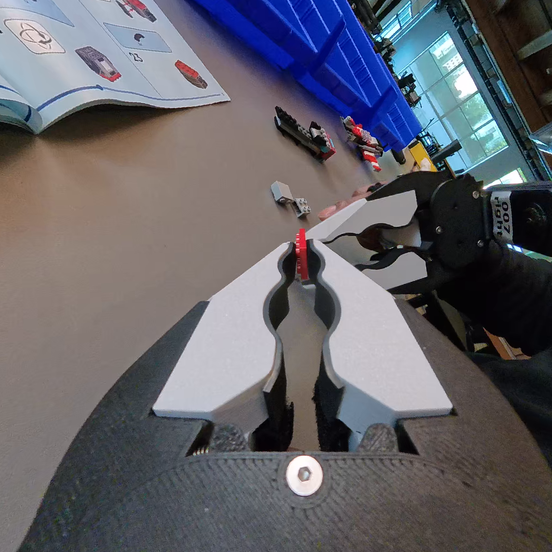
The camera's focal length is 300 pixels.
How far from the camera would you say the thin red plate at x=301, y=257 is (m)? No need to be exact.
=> Roughly 0.14 m.
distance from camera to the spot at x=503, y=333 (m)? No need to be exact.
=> Roughly 0.38 m.
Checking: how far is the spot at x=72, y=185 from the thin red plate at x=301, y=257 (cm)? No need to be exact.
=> Roughly 11 cm.
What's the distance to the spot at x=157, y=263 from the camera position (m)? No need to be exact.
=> Roughly 0.16 m.
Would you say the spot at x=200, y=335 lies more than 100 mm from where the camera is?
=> No.
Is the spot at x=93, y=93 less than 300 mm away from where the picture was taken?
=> Yes.
